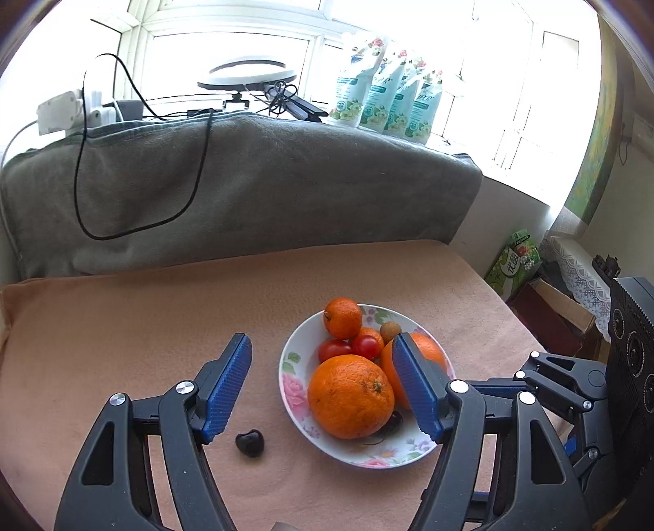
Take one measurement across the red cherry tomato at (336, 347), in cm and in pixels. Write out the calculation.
True size ≈ 3.0 cm
Opposite edges: (318, 353), (348, 344)
Size in the image = √((348 - 318)² + (353 - 344)²) = 31 px
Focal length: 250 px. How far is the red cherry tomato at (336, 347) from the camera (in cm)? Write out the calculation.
Depth = focal length · true size / size in the image = 250 · 3.0 / 31 = 24.2 cm
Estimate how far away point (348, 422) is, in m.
0.154
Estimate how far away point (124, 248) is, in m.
0.240
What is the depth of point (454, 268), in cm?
43.6
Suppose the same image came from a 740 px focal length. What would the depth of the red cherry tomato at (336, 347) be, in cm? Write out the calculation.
Depth = focal length · true size / size in the image = 740 · 3.0 / 31 = 71.6 cm
